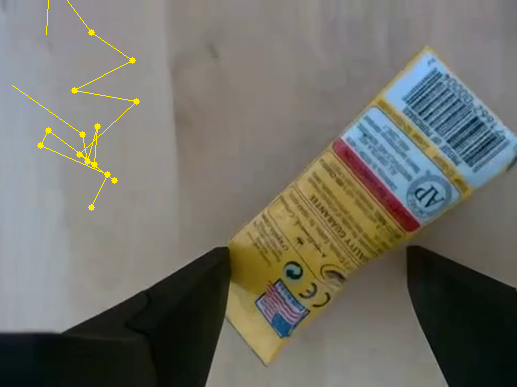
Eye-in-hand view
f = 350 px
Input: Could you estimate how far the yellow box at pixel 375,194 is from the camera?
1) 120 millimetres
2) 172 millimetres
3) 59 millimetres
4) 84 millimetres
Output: 4
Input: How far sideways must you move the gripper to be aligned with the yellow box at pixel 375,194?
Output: right: 12 millimetres
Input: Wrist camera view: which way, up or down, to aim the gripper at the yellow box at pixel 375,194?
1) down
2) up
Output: 2
